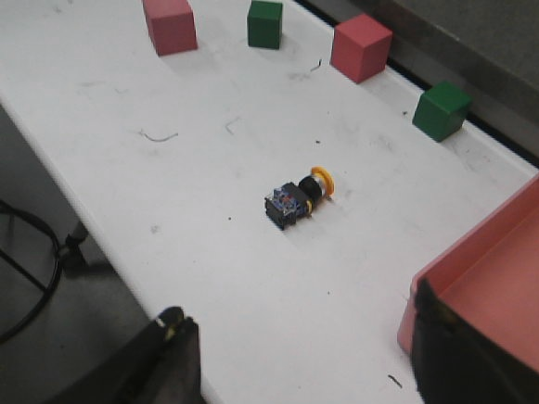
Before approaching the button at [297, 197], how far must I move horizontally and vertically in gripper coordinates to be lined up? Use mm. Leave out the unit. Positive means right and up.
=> -2, -89
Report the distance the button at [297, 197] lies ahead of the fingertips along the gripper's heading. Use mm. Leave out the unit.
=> 373
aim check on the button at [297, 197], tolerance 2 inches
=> no
